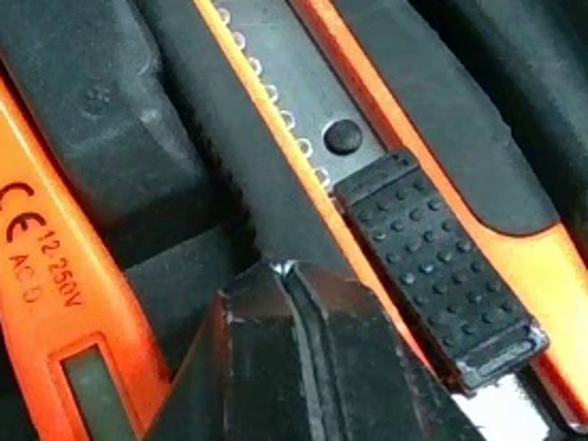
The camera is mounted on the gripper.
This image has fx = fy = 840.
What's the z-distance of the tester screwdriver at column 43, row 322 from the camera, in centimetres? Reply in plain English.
The distance from the camera to the tester screwdriver at column 43, row 322 is 9.7 cm.

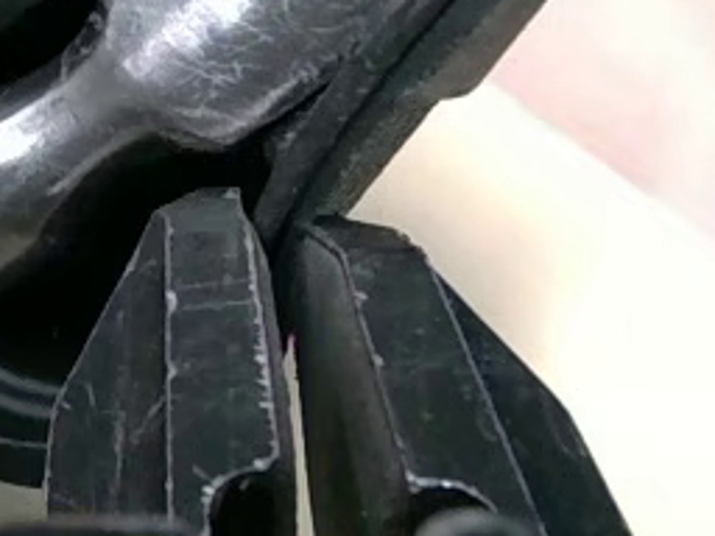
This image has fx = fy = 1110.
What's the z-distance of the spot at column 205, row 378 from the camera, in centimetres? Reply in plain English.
The distance from the camera to the spot at column 205, row 378 is 7.5 cm.

